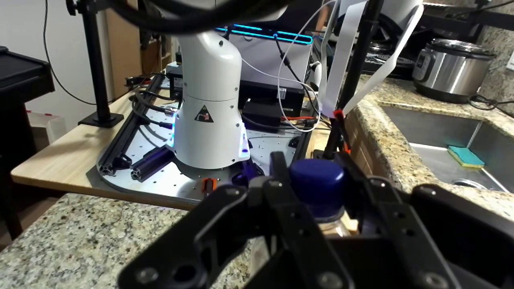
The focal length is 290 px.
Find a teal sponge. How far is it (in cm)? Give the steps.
Location: (466, 156)
Endpoints: (452, 145), (477, 168)
Apparent size = sqrt((477 - 452)^2 + (168 - 145)^2) = 34 px
Physical size ≈ 12.6 cm
Distance = focal length * physical size / apparent size = 290 * 12.6 / 34 = 107.5 cm
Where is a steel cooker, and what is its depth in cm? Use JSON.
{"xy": [453, 68], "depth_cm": 111.6}
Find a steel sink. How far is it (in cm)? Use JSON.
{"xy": [433, 124], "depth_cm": 112.3}
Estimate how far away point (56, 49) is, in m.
1.768
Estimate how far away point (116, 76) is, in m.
2.310
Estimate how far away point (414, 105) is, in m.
1.105
